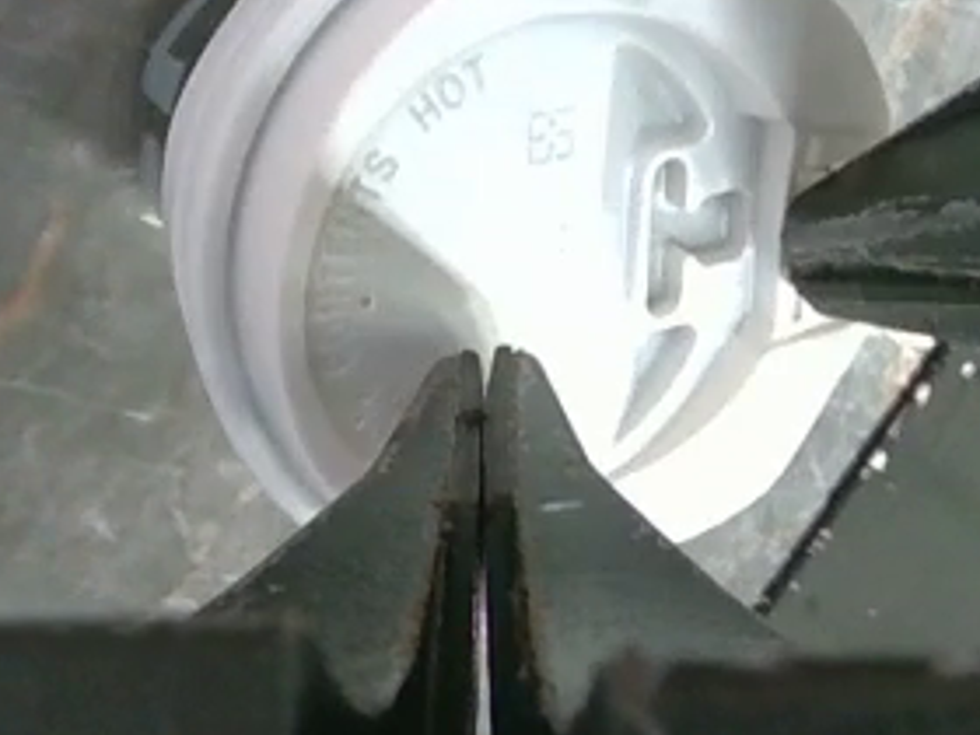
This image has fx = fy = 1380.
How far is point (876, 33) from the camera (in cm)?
29.4
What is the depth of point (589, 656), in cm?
7.2
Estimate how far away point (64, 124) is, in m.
0.224
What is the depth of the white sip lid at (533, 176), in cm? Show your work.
Physical size ≈ 7.1 cm
Edges: (167, 155), (793, 191)
Size in the image = sqrt((793 - 167)^2 + (191 - 155)^2) = 627 px
Distance from the camera = focal length * physical size / size in the image = 1380 * 7.1 / 627 = 15.6 cm
